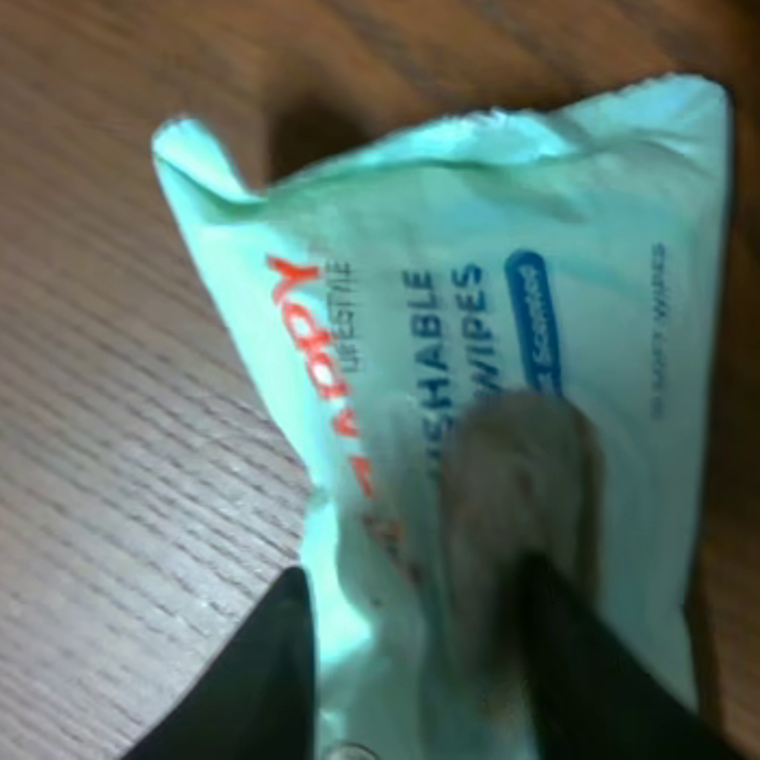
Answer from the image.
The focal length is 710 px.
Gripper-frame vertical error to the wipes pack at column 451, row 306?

up: 4.3 centimeters

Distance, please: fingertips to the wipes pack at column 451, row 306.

4.4 centimeters

